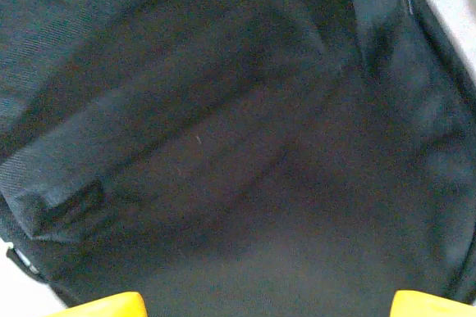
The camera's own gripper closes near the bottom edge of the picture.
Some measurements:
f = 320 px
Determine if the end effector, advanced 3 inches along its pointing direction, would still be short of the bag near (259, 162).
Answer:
Yes
